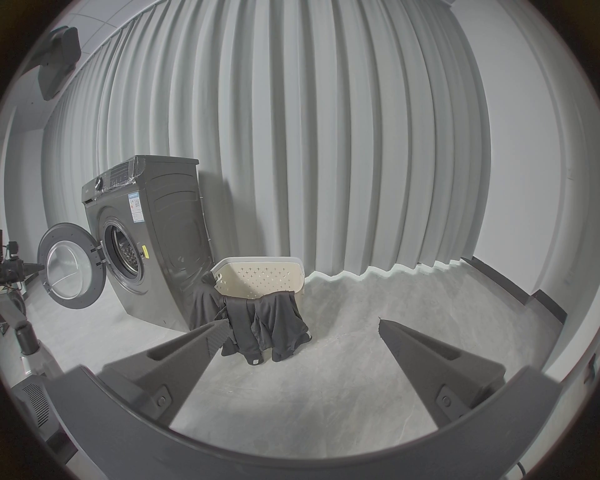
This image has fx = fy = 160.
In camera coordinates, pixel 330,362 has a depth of 57.9 centimeters.
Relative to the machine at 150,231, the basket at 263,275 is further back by 28.8 centimeters.
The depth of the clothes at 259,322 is 50.5 centimeters.
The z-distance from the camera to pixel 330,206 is 99.6 centimeters.
